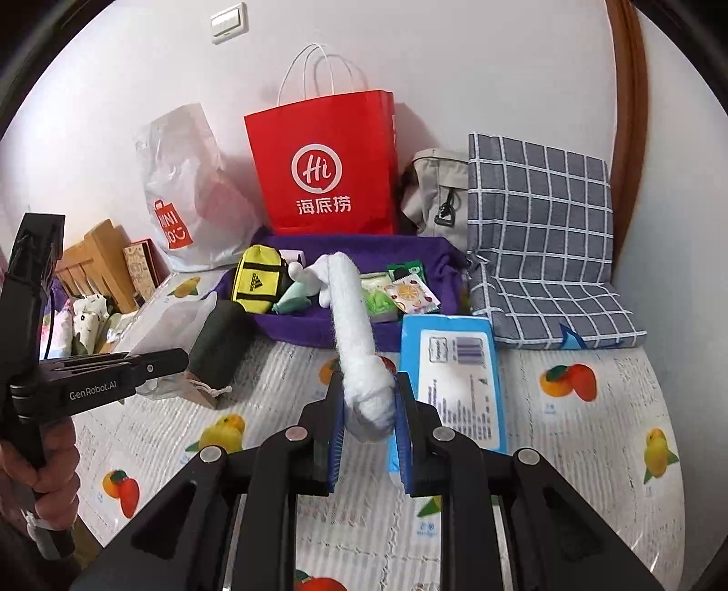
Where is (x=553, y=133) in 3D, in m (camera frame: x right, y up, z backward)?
(0.355, 0.338, -0.375)

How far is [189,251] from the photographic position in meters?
0.441

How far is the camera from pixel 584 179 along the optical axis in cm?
30.6

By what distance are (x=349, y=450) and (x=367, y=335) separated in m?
0.156

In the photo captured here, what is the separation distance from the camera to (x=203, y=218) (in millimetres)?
397

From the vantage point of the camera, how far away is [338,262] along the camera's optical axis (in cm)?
16.2

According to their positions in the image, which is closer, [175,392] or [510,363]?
[175,392]

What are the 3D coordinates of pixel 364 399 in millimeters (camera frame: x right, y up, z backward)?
(-2, -36, -108)

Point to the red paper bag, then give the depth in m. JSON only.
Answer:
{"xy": [324, 166], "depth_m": 0.394}

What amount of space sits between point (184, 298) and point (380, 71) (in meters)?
0.545

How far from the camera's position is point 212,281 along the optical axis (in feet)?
1.529

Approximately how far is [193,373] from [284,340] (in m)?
0.122

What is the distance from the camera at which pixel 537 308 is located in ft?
1.045

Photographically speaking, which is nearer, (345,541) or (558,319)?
(345,541)

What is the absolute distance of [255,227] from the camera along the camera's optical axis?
19.42 inches

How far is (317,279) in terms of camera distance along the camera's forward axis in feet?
1.237

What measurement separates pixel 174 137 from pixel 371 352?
0.461m

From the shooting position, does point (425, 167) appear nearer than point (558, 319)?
No
